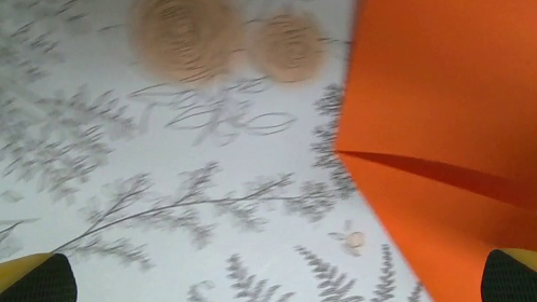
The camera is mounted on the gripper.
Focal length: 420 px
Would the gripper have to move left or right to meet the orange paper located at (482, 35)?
Right
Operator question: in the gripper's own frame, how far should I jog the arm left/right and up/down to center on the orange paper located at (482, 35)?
3.3 in to the right; 1.1 in up
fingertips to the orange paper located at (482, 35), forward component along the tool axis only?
3.8 in
